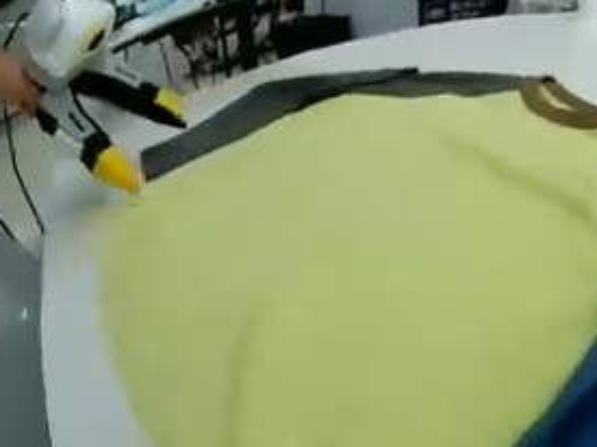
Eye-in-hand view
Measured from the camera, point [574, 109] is 0.36 m away.
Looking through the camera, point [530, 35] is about 0.68 m away.
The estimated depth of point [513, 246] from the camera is 0.23 m.
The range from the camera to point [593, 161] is 0.28 m.
